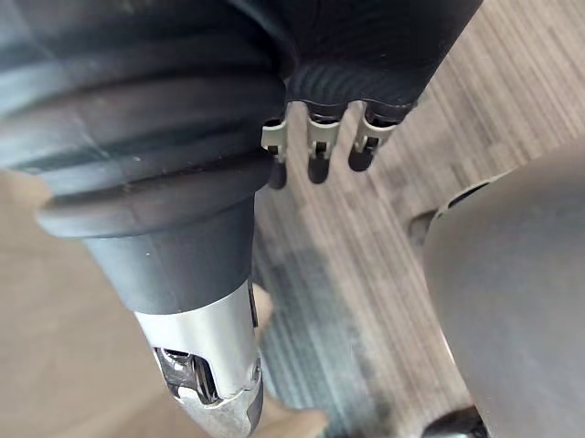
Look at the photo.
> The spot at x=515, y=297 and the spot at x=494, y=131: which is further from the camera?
the spot at x=494, y=131
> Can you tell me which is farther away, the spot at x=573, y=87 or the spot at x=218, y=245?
the spot at x=573, y=87
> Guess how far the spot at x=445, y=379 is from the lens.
50.3 centimeters
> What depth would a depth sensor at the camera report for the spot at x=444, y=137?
52.7 centimeters
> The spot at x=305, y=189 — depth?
60.1 centimeters
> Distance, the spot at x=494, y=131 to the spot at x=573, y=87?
14.9 centimeters
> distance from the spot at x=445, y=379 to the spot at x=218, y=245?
60.3 centimeters
